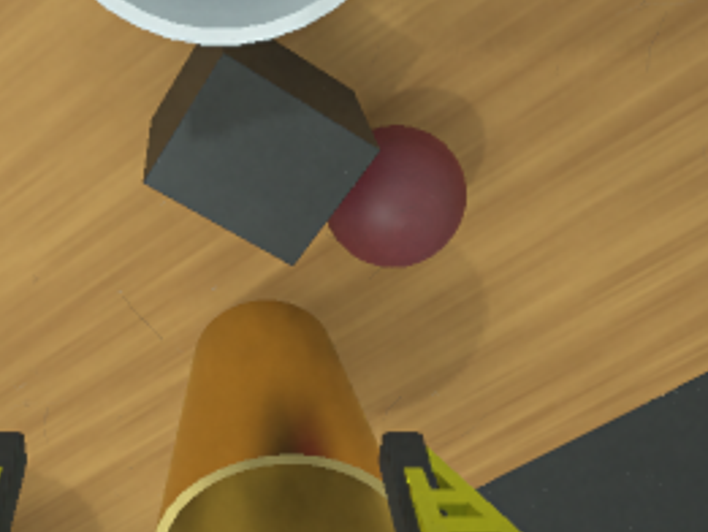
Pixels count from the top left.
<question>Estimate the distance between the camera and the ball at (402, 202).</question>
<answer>26.5 centimetres</answer>
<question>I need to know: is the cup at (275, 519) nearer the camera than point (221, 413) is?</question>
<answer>no</answer>
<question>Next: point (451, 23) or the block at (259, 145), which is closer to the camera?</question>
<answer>the block at (259, 145)</answer>
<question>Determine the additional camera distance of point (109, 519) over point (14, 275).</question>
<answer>5.8 centimetres</answer>
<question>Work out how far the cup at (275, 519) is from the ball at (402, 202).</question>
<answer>11.5 centimetres</answer>
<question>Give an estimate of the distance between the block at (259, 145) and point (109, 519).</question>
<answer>19.6 centimetres</answer>
